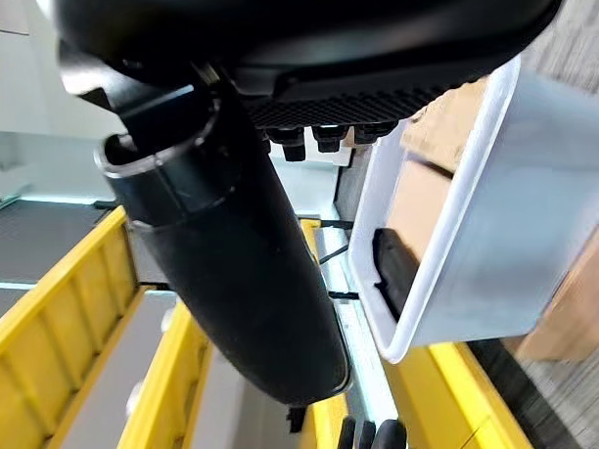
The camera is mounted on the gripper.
how far is the surface at 279,115 from the surface at 281,378 in real life
(A) 0.070 m (B) 0.036 m
(A) 0.070 m
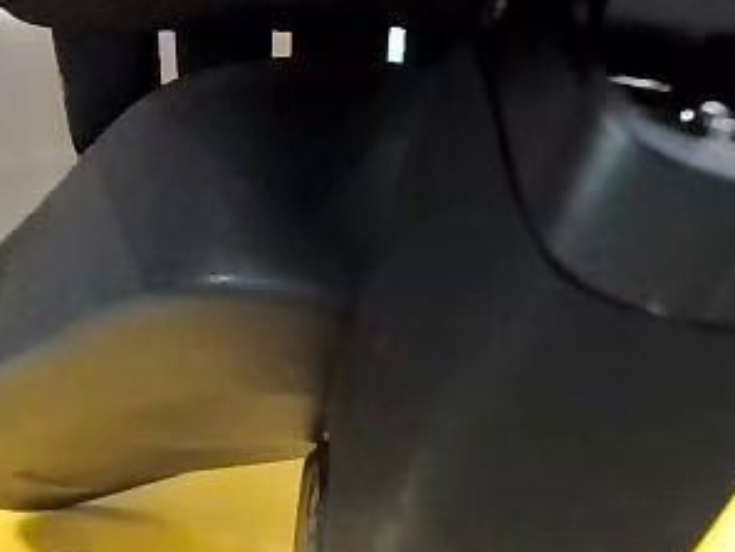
how far is the surface at 228,224 from the surface at 320,263 in real life
(A) 0.048 m (B) 0.024 m (C) 0.012 m
(C) 0.012 m
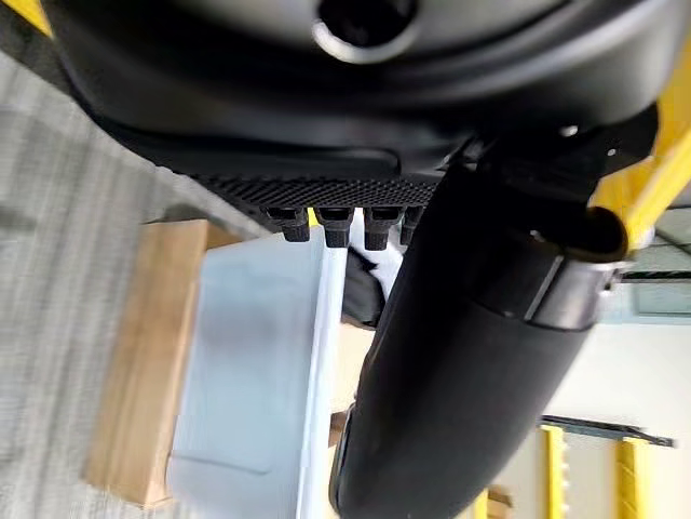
how far is the surface at 276,282 from the surface at 212,97 in real life
(A) 0.940 m (B) 0.223 m (C) 0.458 m
(C) 0.458 m
